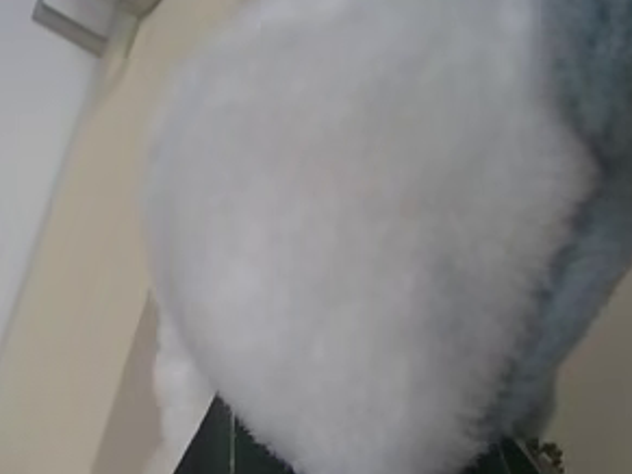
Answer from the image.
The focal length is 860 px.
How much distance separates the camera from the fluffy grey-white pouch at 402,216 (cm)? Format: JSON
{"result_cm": 6.7}
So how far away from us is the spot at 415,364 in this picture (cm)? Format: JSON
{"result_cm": 6.4}
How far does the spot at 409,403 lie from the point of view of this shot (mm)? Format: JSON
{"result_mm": 64}
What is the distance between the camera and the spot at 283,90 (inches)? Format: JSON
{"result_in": 3.1}
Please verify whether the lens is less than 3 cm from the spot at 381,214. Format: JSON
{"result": false}
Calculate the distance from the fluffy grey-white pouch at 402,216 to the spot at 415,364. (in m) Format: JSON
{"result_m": 0.011}
